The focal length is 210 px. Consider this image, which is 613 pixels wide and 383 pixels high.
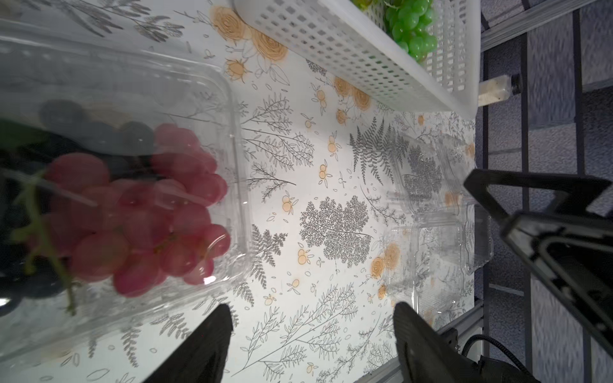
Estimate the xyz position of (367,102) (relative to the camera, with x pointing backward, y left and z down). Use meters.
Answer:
(-0.321, -0.086, -0.123)

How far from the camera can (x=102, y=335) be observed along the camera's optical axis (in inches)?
5.70

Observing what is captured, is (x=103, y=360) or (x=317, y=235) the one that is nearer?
(x=103, y=360)

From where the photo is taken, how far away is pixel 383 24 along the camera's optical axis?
33.6cm

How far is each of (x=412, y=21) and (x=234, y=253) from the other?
34.7 centimetres

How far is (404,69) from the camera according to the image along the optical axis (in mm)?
190

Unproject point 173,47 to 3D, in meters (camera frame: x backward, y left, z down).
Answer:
(-0.173, 0.110, -0.108)

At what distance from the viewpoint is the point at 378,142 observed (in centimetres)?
33.6

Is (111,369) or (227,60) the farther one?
(227,60)

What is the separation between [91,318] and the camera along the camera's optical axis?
14.2 centimetres

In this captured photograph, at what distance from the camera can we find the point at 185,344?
2.73 inches

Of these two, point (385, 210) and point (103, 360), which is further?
point (385, 210)

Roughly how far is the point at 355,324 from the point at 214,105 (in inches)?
11.91

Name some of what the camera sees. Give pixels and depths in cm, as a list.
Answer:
- floral tablecloth [282, 133]: 23.2 cm

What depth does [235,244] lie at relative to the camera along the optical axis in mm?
200

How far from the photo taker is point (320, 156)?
264 mm

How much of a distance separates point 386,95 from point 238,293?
11.26 inches

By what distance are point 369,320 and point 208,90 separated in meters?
0.337
